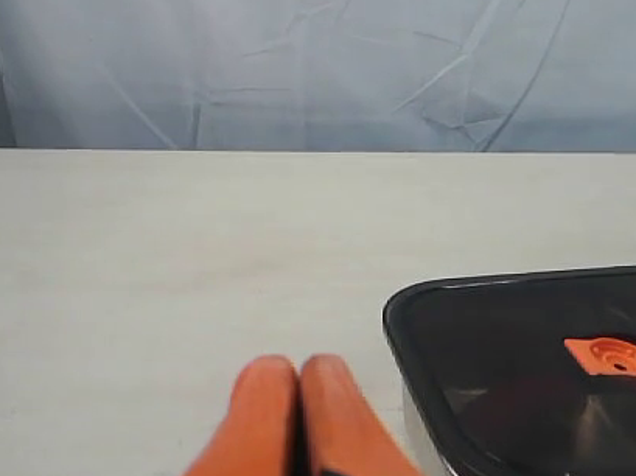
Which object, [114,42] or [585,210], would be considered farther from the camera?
[114,42]

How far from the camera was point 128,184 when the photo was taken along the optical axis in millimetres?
631

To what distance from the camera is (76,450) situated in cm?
37.5

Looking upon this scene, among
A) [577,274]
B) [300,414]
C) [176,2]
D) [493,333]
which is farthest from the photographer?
[176,2]

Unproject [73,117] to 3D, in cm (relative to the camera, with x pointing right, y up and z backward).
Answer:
(-24.7, 12.2, -76.2)

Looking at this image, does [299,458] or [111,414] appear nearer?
[299,458]

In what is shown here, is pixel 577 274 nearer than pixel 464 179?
Yes

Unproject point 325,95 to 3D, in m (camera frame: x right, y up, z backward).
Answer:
(0.007, 0.137, -0.733)

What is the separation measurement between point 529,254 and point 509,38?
0.253 metres

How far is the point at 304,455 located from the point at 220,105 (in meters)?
0.669

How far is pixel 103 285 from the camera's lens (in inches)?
19.63

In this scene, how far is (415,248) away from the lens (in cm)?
54.9

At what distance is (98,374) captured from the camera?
0.422 m

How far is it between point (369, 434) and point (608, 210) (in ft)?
1.836

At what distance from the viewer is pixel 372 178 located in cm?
65.1

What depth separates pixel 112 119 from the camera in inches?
29.92

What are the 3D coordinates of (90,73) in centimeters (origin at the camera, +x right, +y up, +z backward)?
(-22.2, 16.1, -73.8)

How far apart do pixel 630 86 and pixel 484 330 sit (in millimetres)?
484

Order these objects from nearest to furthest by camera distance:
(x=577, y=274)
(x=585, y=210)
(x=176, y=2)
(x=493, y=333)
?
(x=493, y=333)
(x=577, y=274)
(x=585, y=210)
(x=176, y=2)

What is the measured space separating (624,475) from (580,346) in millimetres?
74

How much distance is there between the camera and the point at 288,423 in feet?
0.311

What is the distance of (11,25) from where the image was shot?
720 mm

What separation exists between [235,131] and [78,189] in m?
0.188
